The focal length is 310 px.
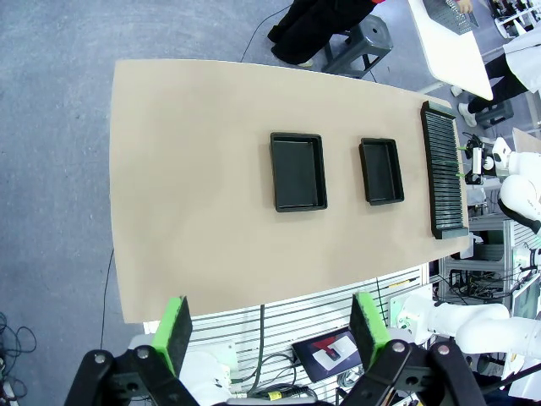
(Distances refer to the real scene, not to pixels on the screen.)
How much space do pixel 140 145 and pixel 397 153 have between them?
2.333 feet

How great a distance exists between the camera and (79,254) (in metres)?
1.276

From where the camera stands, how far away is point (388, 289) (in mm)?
1012

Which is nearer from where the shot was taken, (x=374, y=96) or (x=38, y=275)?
(x=374, y=96)

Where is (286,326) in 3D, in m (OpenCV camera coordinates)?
(0.045, 0.355, 0.865)

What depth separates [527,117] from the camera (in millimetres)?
3311

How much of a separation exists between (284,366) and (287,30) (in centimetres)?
162.7

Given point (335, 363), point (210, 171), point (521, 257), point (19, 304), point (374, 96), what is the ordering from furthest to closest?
point (521, 257)
point (19, 304)
point (374, 96)
point (335, 363)
point (210, 171)

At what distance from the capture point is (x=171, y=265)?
2.037 feet

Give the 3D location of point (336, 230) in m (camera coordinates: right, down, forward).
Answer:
(0.173, 0.061, 0.786)

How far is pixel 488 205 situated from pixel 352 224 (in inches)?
116.82

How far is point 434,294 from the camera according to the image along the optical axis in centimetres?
204.6

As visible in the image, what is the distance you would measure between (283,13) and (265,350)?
198.4 centimetres

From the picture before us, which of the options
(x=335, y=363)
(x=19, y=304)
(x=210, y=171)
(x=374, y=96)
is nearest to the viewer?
(x=210, y=171)

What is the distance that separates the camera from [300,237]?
0.743 m

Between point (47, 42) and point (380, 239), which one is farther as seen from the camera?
point (47, 42)

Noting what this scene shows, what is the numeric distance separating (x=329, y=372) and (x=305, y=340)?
0.131 metres

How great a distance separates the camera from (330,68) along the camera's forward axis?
5.975 feet

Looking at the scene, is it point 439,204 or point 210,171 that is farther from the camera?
point 439,204

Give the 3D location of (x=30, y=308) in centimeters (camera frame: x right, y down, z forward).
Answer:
(-123.1, 51.6, 114.4)

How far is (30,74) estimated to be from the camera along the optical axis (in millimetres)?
1159

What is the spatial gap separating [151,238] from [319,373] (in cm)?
59.4

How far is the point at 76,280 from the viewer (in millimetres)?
1260
